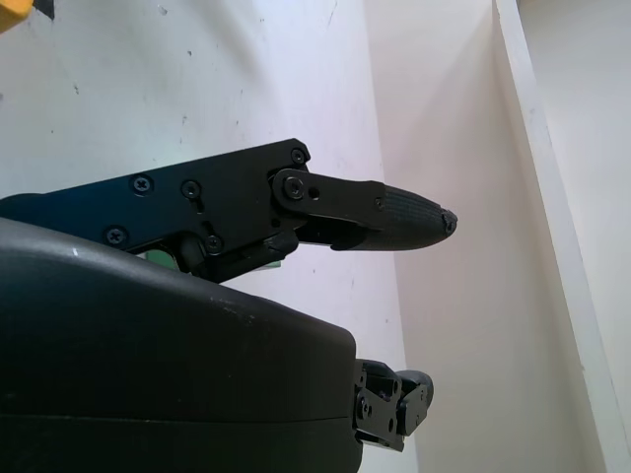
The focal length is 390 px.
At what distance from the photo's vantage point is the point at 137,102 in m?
0.201

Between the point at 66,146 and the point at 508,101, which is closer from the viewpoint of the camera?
the point at 66,146

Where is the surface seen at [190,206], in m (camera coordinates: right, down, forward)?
(-0.027, -0.006, 0.077)

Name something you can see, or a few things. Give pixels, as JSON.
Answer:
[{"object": "yellow block", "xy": [15, 13]}]

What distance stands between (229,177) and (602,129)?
74.3 centimetres

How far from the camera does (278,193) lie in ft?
0.288

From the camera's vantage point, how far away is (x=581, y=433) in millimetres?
456

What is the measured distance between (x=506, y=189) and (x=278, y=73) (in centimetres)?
40.8

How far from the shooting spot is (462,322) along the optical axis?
570mm

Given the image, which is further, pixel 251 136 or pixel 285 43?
pixel 285 43

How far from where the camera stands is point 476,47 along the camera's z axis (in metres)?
0.657

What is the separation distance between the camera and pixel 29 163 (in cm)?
14.6

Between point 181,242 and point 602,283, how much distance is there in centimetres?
69.2

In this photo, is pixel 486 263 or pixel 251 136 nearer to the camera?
pixel 251 136

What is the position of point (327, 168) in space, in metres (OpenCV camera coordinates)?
(0.005, -0.077, 0.437)

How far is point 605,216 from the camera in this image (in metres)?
0.606

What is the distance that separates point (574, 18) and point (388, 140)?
38.7 centimetres

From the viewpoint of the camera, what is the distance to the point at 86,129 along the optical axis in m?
0.171
